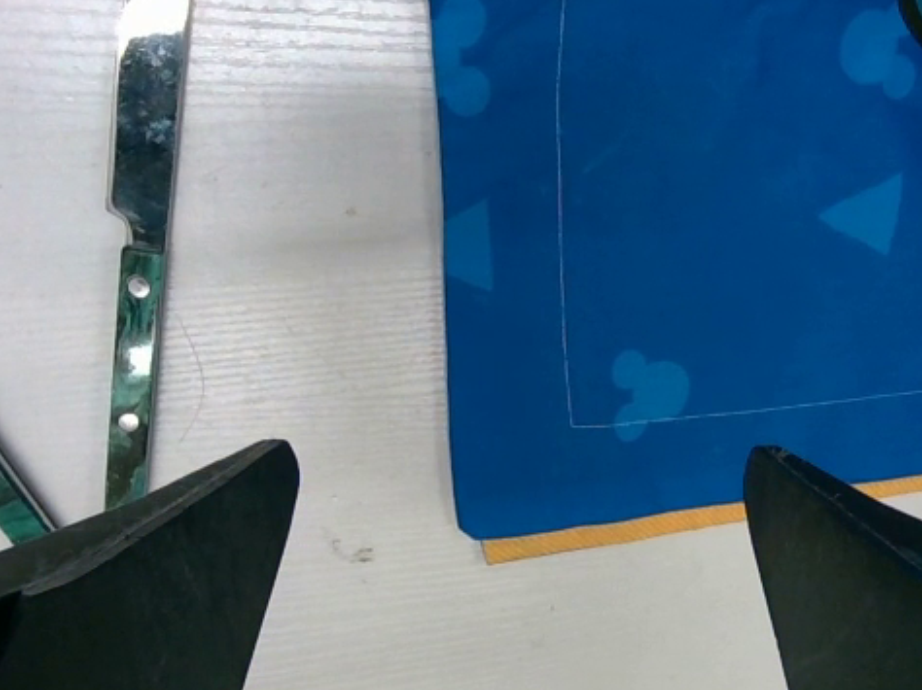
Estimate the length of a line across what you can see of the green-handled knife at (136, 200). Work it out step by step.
Real span ≈ 1.7 cm
Opposite edges: (109, 198), (169, 203)
Span in pixels = √((169 - 109)² + (203 - 198)²) = 60 px
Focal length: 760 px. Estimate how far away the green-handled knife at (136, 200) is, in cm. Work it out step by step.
Distance from the camera = focal length · real span / span in pixels = 760 · 1.7 / 60 = 21.5 cm
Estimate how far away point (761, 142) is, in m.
0.268
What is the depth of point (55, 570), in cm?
8.3
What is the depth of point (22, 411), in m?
0.244
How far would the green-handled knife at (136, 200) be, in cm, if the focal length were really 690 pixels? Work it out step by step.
Distance from the camera = focal length · real span / span in pixels = 690 · 1.7 / 60 = 19.6 cm
